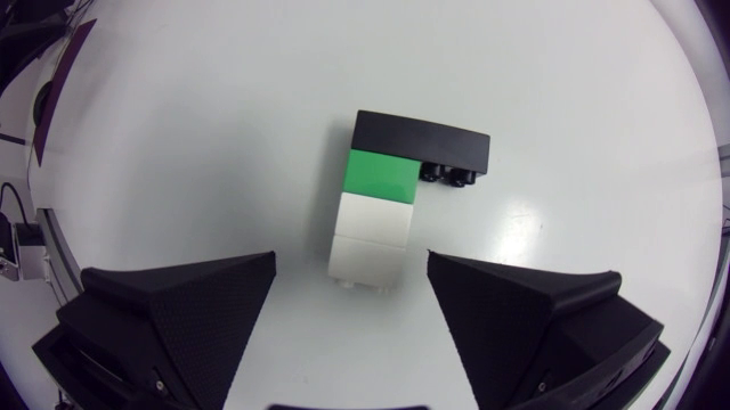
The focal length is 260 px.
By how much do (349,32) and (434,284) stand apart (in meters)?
0.159

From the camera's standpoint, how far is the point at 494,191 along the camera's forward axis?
0.441ft

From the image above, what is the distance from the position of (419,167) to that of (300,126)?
0.077 m

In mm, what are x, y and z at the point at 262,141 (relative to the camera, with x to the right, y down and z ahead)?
(-57, -31, 151)

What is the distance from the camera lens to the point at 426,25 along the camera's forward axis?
5.75 inches

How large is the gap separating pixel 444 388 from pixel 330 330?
88 millimetres

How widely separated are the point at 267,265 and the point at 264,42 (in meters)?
0.154

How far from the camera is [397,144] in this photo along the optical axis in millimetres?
113

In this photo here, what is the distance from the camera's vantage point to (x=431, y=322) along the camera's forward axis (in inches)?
5.22

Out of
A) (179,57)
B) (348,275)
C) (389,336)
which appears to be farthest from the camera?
(179,57)

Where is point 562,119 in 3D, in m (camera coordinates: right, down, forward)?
(0.142, -0.050, 0.131)

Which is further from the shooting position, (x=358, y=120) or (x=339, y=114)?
(x=339, y=114)

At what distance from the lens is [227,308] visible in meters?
0.068

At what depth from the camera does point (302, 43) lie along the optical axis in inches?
6.07

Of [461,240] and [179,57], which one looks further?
[179,57]

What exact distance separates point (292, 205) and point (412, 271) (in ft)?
0.253

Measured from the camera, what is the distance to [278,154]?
15.0 cm

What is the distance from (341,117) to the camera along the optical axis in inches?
5.78

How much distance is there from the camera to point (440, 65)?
0.143 m

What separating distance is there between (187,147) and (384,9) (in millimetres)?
172

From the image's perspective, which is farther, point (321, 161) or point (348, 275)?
point (321, 161)

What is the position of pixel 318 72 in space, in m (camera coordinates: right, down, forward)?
(-0.023, -0.075, 0.151)

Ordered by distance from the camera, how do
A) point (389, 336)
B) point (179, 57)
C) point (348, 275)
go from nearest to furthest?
point (348, 275) → point (389, 336) → point (179, 57)
